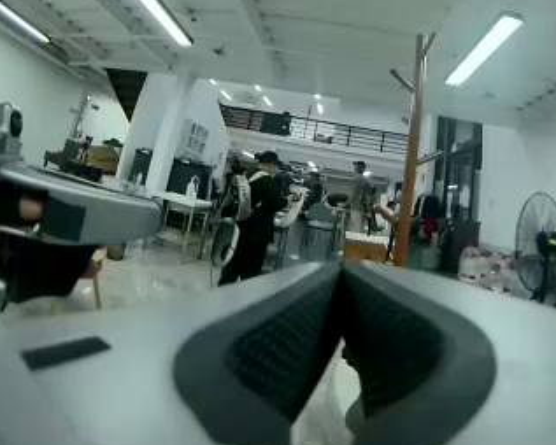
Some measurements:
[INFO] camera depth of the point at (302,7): 2.0 m.
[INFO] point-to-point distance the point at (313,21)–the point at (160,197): 3.1 m.
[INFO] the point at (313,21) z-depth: 2.1 m.
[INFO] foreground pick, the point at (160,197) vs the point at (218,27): The point at (218,27).
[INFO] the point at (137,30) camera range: 3.0 m.
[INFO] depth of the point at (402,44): 2.1 m.
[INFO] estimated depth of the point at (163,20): 2.1 m.
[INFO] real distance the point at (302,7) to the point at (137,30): 2.6 m.
